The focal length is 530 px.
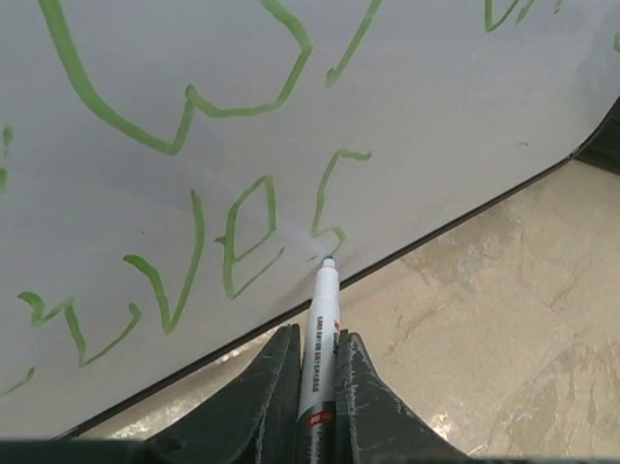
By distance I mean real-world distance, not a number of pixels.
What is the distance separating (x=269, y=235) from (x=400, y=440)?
0.090 meters

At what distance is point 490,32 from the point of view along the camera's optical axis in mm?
142

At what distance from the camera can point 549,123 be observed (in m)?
0.214

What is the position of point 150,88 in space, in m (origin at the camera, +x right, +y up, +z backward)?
(-0.027, 0.025, -0.095)

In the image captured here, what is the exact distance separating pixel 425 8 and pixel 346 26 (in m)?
0.022

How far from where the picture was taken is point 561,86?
19.4 centimetres

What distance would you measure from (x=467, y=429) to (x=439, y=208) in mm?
99

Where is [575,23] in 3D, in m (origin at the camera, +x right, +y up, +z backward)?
(0.084, 0.066, -0.165)

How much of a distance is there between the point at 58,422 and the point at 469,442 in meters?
0.142

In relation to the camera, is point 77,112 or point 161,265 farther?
point 161,265

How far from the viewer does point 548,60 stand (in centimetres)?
17.2

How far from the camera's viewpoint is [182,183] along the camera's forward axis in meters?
0.118

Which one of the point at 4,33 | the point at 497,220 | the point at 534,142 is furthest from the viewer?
the point at 497,220

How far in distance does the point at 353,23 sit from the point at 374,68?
16 millimetres

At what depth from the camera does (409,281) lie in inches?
10.14

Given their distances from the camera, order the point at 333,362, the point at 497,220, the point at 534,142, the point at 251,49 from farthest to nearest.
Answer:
the point at 497,220, the point at 534,142, the point at 333,362, the point at 251,49

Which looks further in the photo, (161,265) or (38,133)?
(161,265)

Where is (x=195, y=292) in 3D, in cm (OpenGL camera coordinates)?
(-3.3, -1.8, -15.6)

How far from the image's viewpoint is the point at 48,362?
140 mm

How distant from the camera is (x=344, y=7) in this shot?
107mm

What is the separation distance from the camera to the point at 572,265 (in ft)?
0.938

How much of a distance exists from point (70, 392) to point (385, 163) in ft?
0.377

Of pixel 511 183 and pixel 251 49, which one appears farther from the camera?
pixel 511 183
